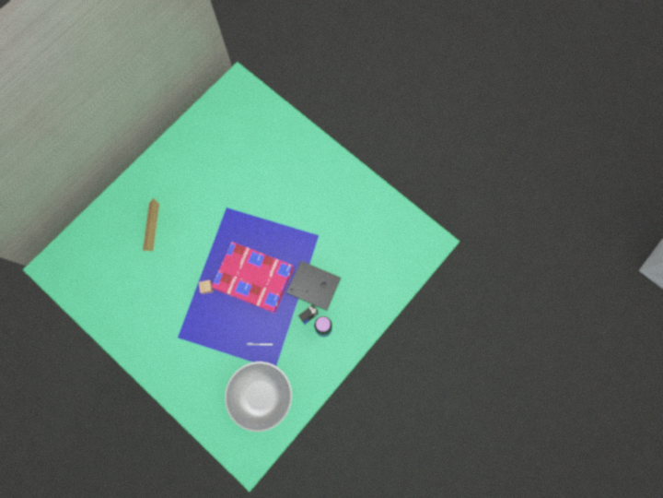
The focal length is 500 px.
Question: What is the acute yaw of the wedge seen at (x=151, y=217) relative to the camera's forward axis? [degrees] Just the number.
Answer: 2

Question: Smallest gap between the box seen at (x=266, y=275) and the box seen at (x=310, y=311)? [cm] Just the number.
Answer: 6

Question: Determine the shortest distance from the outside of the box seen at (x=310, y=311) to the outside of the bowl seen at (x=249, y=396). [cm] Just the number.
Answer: 12

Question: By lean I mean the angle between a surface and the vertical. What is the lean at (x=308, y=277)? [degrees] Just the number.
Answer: 90

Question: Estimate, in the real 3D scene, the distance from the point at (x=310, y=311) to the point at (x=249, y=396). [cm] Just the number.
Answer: 26

